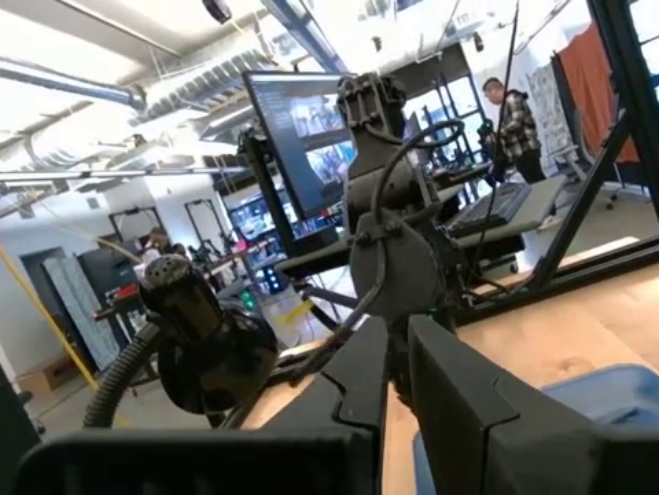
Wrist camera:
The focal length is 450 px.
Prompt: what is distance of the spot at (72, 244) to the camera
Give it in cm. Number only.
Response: 546.6

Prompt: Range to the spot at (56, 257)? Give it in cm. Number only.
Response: 533.0

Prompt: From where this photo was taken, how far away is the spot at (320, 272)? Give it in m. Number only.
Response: 1.380

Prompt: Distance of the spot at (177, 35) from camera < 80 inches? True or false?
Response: False

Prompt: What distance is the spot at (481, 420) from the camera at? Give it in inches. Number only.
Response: 2.4

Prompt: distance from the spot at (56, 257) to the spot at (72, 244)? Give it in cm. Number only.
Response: 23.3

